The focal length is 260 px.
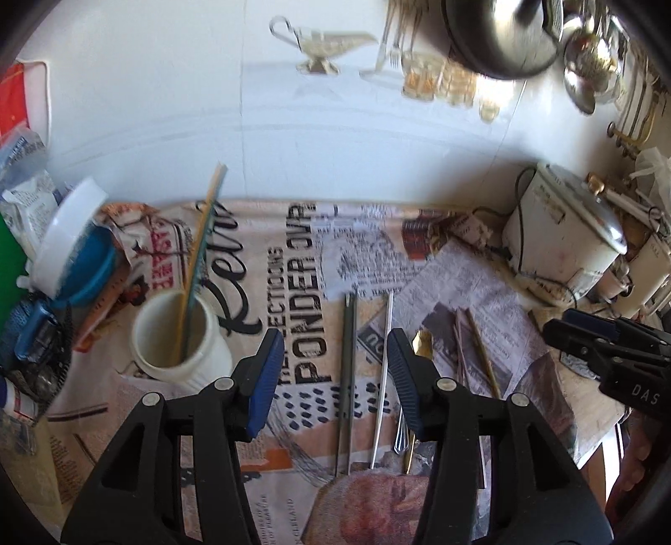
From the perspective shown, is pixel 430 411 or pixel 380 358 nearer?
pixel 430 411

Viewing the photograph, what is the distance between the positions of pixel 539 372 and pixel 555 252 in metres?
0.201

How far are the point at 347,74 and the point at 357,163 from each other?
141 millimetres

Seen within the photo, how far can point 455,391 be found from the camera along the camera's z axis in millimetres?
71

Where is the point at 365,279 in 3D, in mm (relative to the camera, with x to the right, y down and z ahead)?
(42, 14, 371)

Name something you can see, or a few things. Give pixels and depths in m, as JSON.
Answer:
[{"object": "silver stick", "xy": [383, 377], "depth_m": 0.278}, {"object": "gold spoon", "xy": [421, 342], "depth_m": 0.305}, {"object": "tiled wall", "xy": [293, 138], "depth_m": 0.322}, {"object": "white cup", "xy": [180, 348], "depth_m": 0.217}]

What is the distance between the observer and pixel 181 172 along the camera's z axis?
31.7 cm

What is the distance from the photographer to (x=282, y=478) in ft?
0.628

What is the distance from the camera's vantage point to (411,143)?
1.152 feet

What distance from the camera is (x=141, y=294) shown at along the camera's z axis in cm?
29.6

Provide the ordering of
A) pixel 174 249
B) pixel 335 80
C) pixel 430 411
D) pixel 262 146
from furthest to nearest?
pixel 174 249
pixel 262 146
pixel 335 80
pixel 430 411

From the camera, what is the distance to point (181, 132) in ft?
0.889

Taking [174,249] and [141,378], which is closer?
[141,378]

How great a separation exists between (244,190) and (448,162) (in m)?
0.341

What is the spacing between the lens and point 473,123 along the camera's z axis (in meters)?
0.327

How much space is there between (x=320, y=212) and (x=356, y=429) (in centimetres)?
29.8

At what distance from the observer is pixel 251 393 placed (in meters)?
0.073

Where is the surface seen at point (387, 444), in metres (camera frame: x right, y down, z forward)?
(0.055, 0.187, 0.228)
